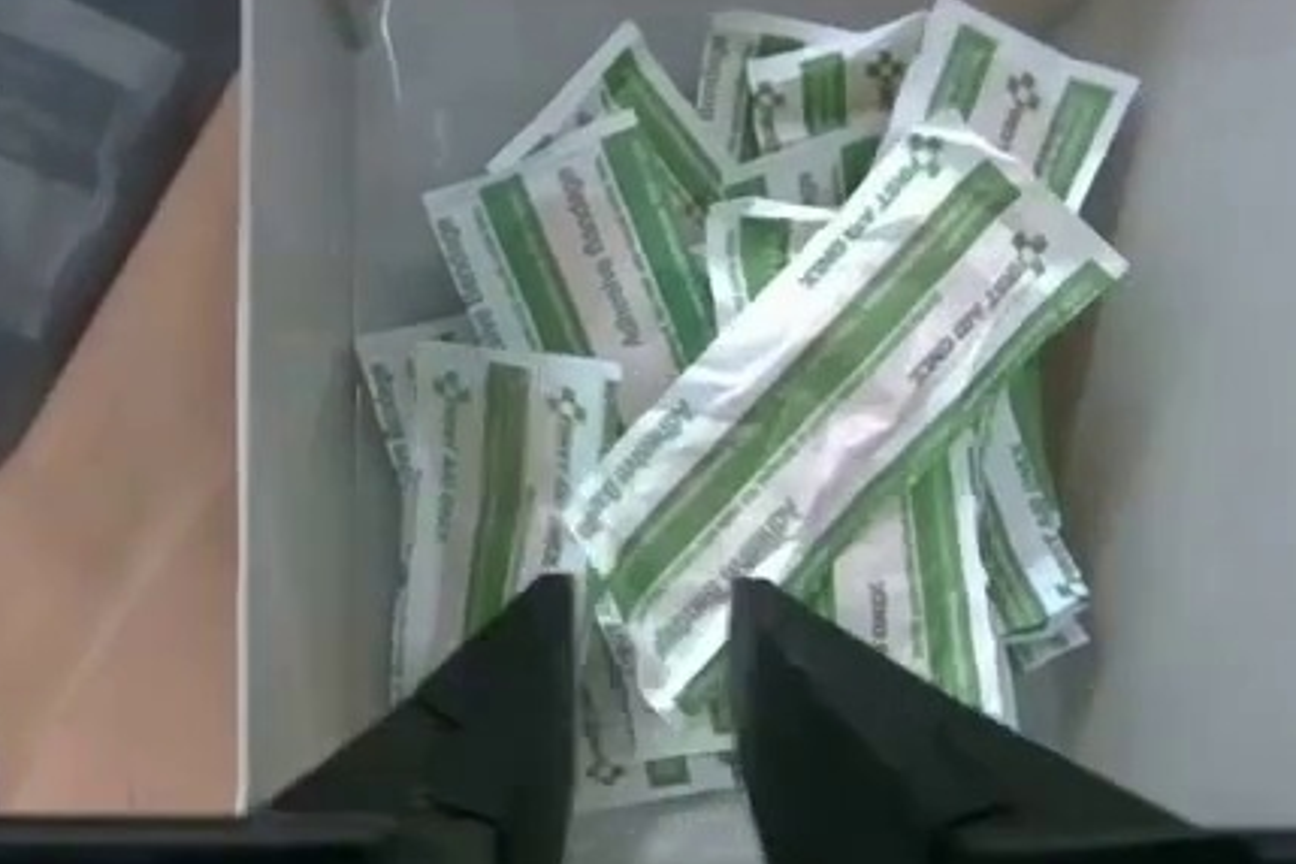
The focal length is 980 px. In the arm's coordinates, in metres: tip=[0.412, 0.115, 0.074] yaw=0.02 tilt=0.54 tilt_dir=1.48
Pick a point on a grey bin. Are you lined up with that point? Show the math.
Grey bin: pixel (1288, 521)
Where the gripper would land: (630, 646)
Error right in the image ~ 0.080 m
Error up in the image ~ 0.014 m
Image right, in the arm's axes = (cos(yaw), sin(yaw)) = (cos(0.02), sin(0.02)) = (1.000, 0.020)
Image up, in the arm's axes = (-sin(yaw), cos(yaw)) = (-0.020, 1.000)
Move = error right * image right + error up * image up = 0.080 * (1.000, 0.020) + 0.014 * (-0.020, 1.000) = (0.080, 0.016) m
Target = tip + move = (0.412, 0.115) + (0.080, 0.016) = (0.492, 0.131) m
Length of the move = sqrt(0.080**2 + 0.016**2) = 0.082 m
Lined up (within 0.02 m)? 0.082 >= 0.02, so no
